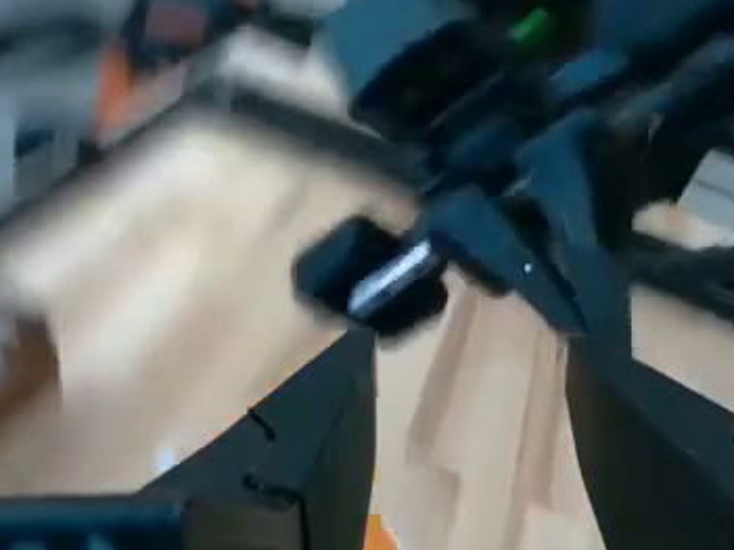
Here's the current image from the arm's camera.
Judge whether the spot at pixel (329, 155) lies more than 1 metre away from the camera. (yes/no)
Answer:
no
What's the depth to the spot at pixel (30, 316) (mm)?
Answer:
382
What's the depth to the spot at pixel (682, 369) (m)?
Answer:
0.551
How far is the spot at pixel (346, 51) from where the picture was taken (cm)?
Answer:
21.6
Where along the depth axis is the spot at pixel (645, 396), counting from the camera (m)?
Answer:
0.081
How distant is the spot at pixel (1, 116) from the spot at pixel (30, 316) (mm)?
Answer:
1999
